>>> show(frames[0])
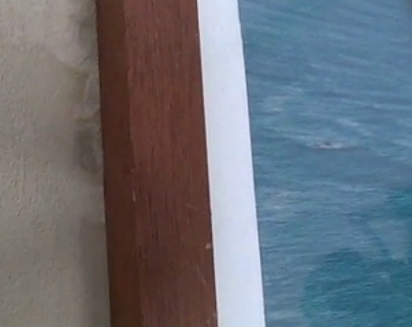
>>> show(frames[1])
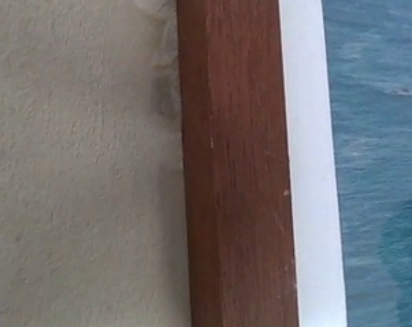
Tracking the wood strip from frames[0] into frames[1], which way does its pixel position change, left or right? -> right
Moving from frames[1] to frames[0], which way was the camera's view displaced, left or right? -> right
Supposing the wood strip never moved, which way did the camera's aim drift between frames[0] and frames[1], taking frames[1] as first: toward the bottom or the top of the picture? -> the top
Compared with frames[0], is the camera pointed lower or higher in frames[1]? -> lower
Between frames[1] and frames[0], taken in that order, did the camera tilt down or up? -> up
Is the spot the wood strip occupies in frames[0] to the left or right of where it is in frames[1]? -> left
